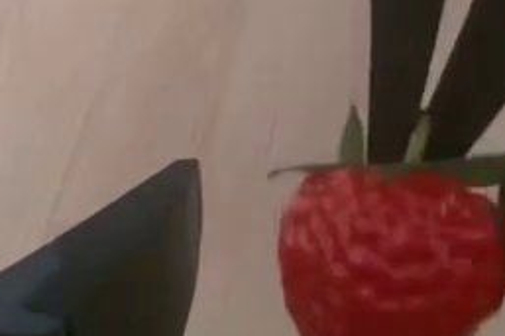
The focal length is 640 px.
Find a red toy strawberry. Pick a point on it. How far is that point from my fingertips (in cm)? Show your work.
Where the fingertips would meet: at (340, 206), depth: about 10.9 cm
Red toy strawberry: at (393, 260), depth: about 8.3 cm
Ahead = object depth - fingertip depth = 8.3 - 10.9 = -2.6 cm
Right of the fingertips: about 0.4 cm
Down from the fingertips: about 0.3 cm
Straight-line distance = sqrt(ahead^2 + right^2 + down^2) = sqrt((-2.6)^2 + 0.4^2 + 0.3^2) = 2.6 cm
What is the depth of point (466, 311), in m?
0.08
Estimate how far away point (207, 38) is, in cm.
25.0
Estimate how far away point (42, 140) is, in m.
0.23
